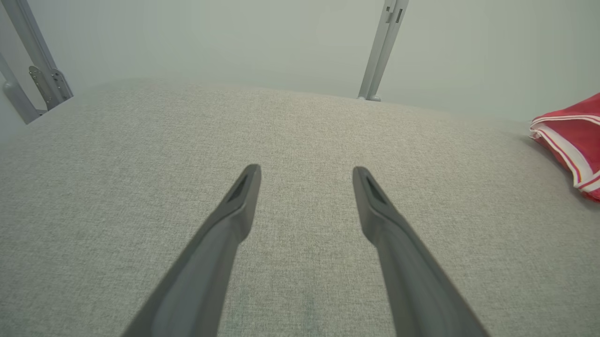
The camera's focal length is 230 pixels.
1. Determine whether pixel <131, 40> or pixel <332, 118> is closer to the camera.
Pixel <332, 118>.
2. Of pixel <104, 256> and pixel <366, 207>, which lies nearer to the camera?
Pixel <366, 207>.
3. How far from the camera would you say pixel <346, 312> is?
About 15.8 cm.
